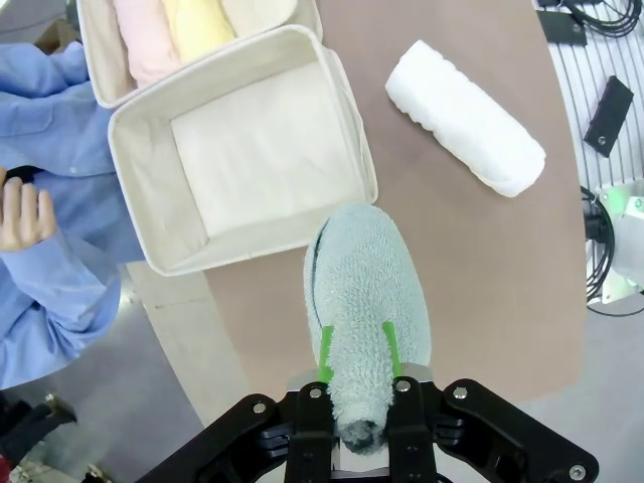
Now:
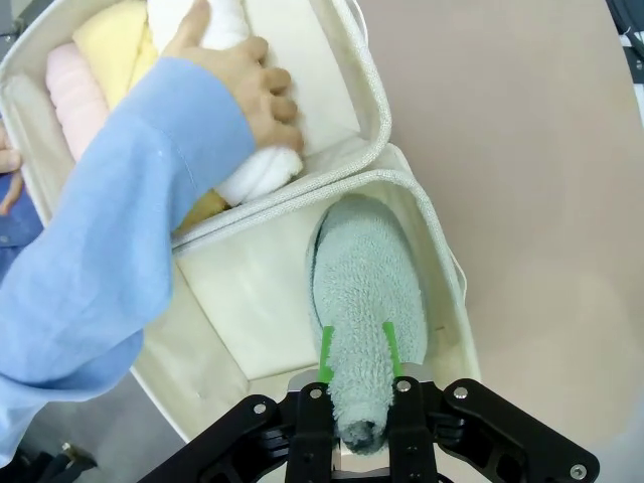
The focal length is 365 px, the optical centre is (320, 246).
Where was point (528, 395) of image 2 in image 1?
[457, 295]
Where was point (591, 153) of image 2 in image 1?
[498, 67]
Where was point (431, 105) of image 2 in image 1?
[363, 26]
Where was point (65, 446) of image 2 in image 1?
[49, 397]
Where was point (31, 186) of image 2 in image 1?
[88, 48]
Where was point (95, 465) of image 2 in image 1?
[74, 419]
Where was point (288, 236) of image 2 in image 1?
[254, 113]
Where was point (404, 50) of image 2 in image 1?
out of view
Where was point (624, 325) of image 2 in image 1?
[554, 237]
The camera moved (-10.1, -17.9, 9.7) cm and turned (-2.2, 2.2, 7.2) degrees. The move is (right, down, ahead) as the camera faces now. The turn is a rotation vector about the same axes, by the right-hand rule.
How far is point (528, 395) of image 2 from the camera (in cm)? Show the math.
Match in image 1: (457, 295)
Lens distortion: too large to triangulate
Depth ≈ 41.8 cm
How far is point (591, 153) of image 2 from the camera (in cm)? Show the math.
Match in image 1: (498, 67)
Lens distortion: too large to triangulate
Depth ≈ 30.4 cm
